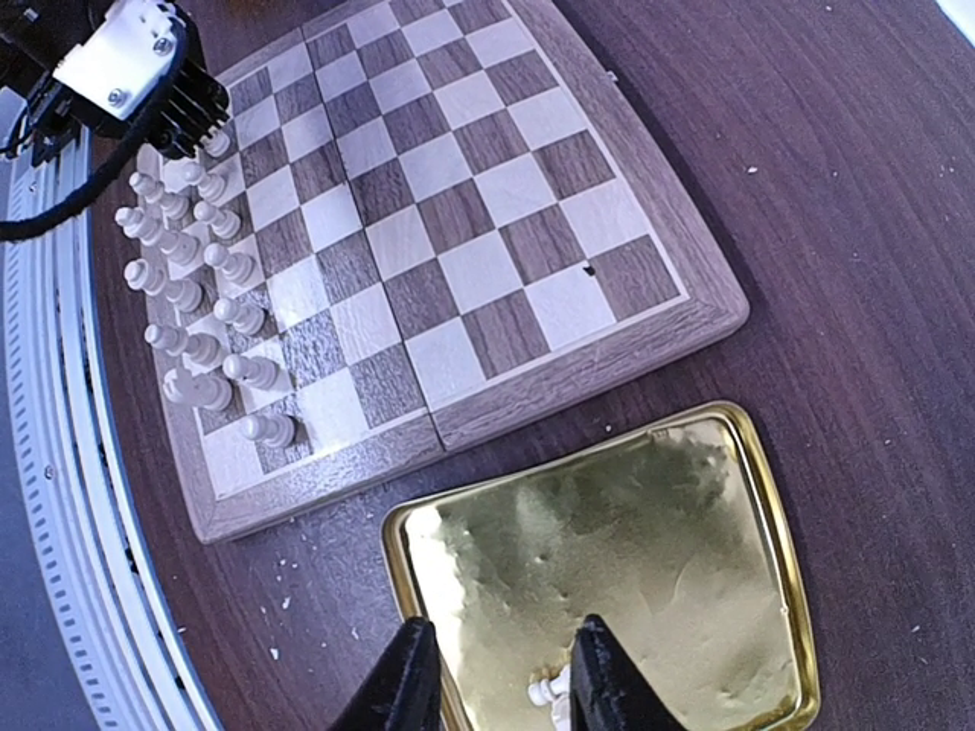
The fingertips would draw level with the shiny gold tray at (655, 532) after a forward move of eleven centimetres.
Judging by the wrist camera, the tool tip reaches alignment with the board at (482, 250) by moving up.
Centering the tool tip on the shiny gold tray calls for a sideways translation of seven centimetres right.
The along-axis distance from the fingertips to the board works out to sixteen centimetres.
